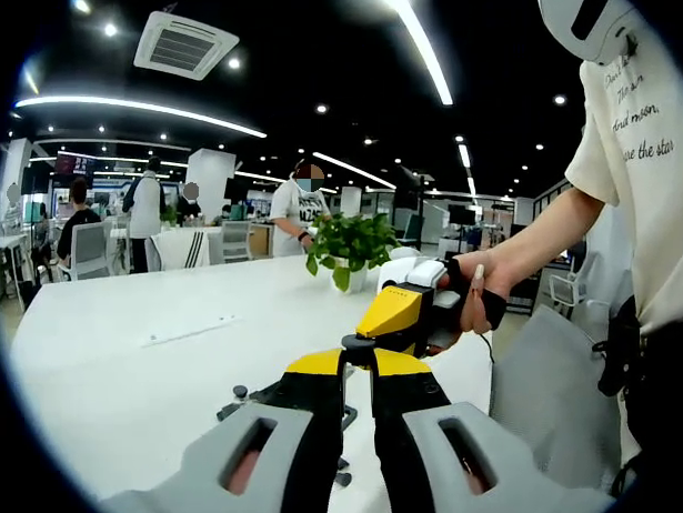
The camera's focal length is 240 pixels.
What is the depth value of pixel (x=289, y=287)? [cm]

Approximately 86.7 centimetres

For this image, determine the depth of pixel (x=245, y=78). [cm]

Approximately 229.7 centimetres

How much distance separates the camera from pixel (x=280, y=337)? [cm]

Approximately 49.4 centimetres

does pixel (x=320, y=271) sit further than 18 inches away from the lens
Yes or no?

Yes

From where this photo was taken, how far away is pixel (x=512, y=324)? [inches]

Approximately 83.9 inches

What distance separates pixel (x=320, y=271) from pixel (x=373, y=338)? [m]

Approximately 1.023 metres

